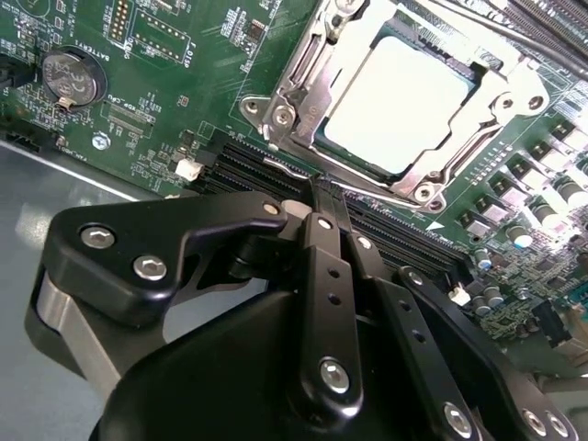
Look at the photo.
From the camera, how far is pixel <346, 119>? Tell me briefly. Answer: About 13.9cm.
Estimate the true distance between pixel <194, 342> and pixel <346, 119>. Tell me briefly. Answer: Estimated: 10.1cm.
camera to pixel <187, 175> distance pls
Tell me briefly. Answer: Close to 14.6cm.
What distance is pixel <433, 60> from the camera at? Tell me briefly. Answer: Depth: 12.4cm.
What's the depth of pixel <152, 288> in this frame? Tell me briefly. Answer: Pixel <152, 288> sits about 7.0cm away.
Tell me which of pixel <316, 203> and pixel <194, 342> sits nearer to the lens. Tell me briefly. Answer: Pixel <194, 342>, by the look of it.
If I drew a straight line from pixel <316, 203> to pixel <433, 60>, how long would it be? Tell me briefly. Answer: ~6.4cm
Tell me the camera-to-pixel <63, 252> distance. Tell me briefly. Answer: Looks like 6.9cm.
